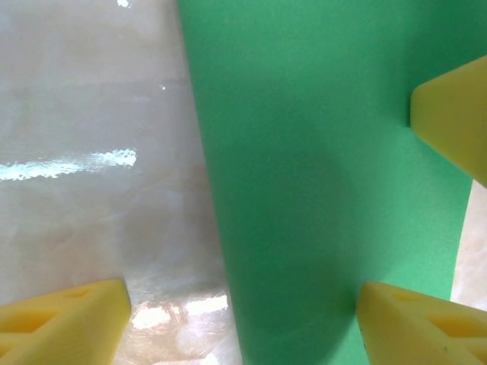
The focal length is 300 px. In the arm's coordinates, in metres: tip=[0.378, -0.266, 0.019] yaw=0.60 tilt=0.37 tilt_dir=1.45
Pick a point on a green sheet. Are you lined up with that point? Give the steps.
Green sheet: pixel (333, 201)
Spot straight below the gripper: (239, 289)
Gap right in the image ≈ 0.030 m
Gap up in the image ≈ 0.029 m
Image right, in the arm's axes = (cos(yaw), sin(yaw)) = (cos(0.60), sin(0.60)) = (0.825, 0.565)
Image up, in the arm's axes = (-sin(yaw), cos(yaw)) = (-0.565, 0.825)
Move = gap right * image right + gap up * image up = 0.030 * (0.825, 0.565) + 0.029 * (-0.565, 0.825) = (0.008, 0.041) m
Target = tip + move = (0.378, -0.266) + (0.008, 0.041) = (0.386, -0.225) m
Distance to move = sqrt(0.008^2 + 0.041^2) = 0.042 m
Lined up (within 0.02 m)? 0.042 >= 0.02, so no
